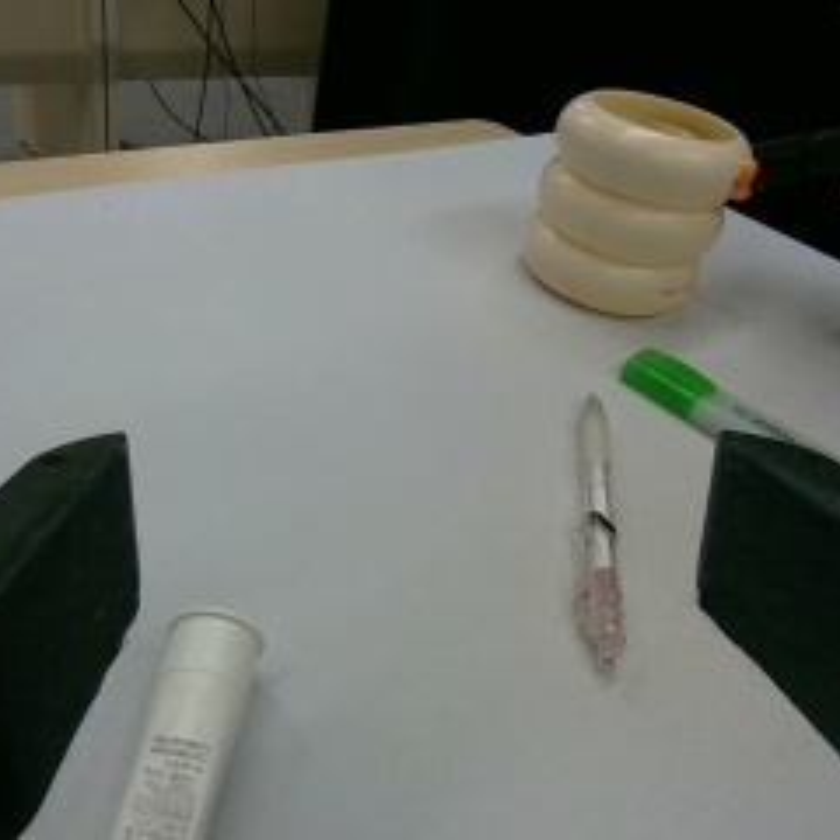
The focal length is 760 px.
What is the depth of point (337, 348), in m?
0.354
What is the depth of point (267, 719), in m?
0.205
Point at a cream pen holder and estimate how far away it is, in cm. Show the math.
Pixel: (645, 169)
Edge pixels: (541, 175), (718, 230)
Apparent size = √((718 − 541)² + (230 − 175)²) = 185 px
Actual size ≈ 9.7 cm
Distance from the camera = focal length × actual size / apparent size = 760 × 9.7 / 185 = 39.8 cm
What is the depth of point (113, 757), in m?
0.190
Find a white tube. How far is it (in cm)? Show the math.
Pixel: (215, 652)
Edge pixels: (148, 719), (232, 742)
Apparent size = √((232 − 148)² + (742 − 719)²) = 87 px
Actual size ≈ 2.1 cm
Distance from the camera = focal length × actual size / apparent size = 760 × 2.1 / 87 = 18.3 cm
